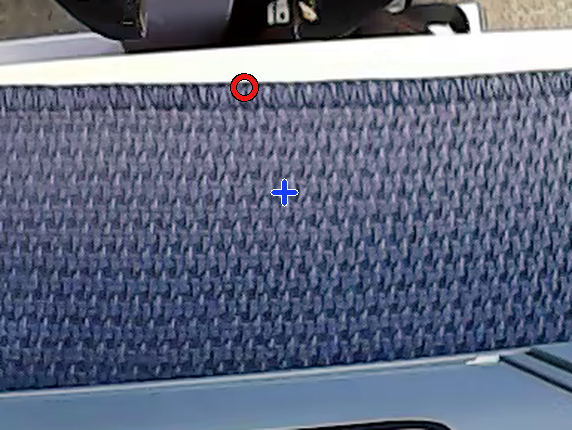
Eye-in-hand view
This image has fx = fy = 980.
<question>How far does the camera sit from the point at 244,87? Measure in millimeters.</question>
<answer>394</answer>
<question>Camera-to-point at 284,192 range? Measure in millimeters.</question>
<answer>394</answer>
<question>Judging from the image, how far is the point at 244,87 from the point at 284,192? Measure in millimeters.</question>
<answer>46</answer>
